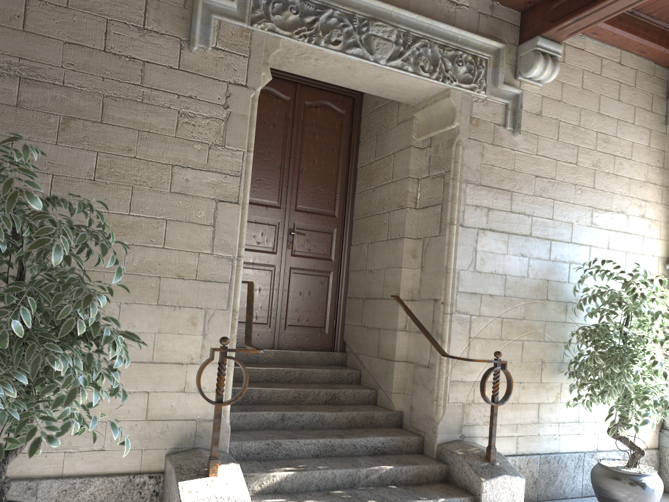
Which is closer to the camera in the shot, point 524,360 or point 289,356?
point 524,360

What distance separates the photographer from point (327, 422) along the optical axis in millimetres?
3557

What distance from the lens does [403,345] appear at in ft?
12.5

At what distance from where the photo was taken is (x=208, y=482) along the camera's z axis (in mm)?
2517

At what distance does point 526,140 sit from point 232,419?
8.37 feet

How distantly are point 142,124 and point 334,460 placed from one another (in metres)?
2.01

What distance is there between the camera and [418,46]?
3.39 meters

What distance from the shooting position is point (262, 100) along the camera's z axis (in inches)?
167

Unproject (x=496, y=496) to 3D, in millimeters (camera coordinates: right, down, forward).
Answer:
(869, 1174, 3112)

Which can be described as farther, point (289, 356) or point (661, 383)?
point (289, 356)

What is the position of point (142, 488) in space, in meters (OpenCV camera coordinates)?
(-0.90, 0.99, 2.71)

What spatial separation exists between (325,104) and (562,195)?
1.87 m

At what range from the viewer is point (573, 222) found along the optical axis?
3.95 metres

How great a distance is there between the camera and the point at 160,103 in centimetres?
278

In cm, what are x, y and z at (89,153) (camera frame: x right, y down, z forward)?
(-112, -57, 264)

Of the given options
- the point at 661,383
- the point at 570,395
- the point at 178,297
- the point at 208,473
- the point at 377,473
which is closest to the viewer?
the point at 208,473

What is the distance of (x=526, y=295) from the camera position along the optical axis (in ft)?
12.4

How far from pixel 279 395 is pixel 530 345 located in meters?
1.66

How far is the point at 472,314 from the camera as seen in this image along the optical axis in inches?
141

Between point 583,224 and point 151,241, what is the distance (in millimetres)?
2867

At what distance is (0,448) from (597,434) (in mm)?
3696

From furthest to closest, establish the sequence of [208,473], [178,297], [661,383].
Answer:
[661,383], [178,297], [208,473]
